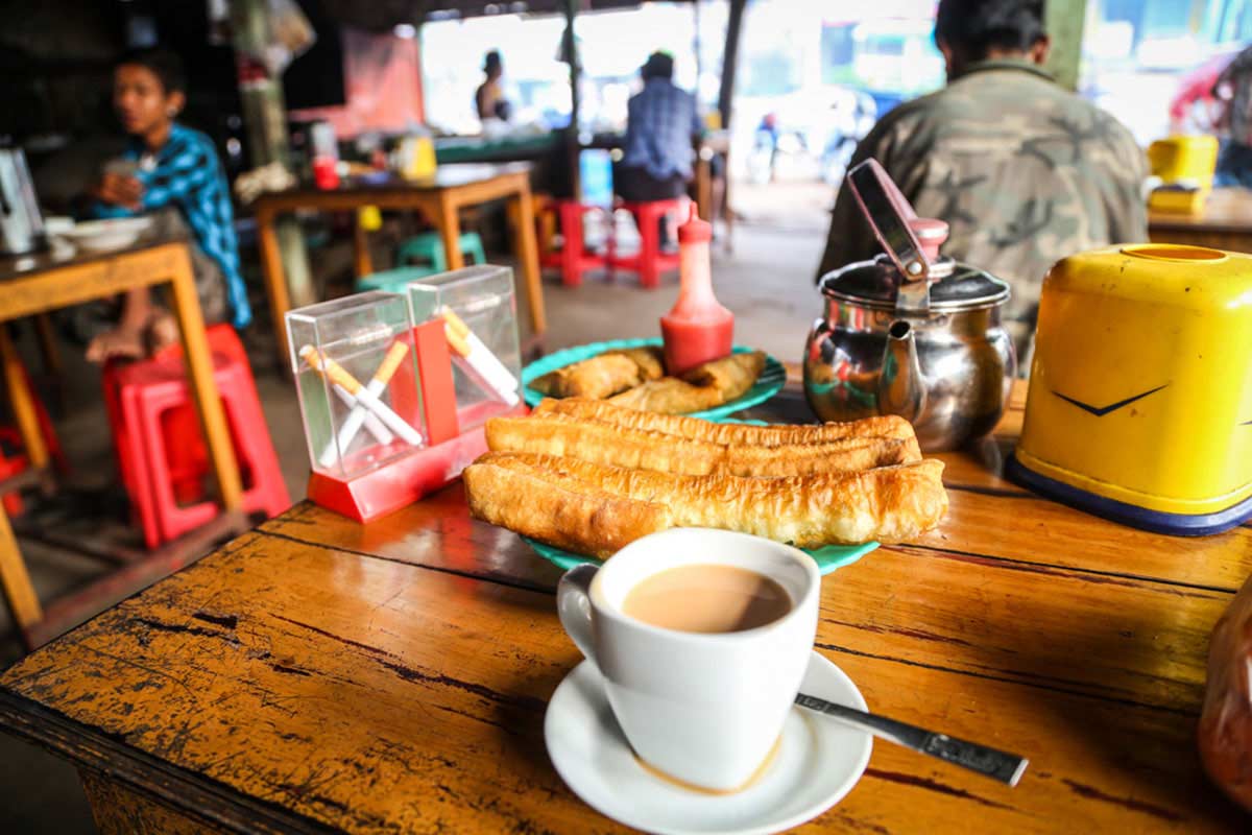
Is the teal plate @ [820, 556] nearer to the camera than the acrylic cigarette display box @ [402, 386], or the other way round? the teal plate
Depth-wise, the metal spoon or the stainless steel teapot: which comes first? the metal spoon
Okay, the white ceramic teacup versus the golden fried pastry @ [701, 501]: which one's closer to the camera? the white ceramic teacup
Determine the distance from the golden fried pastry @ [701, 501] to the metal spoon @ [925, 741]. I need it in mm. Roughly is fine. 170 mm
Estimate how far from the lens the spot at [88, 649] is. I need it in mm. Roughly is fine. 483 mm
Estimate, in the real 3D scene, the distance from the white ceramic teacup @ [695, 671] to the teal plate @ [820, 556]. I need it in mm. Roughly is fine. 147 mm
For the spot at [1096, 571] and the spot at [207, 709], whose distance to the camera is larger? the spot at [1096, 571]
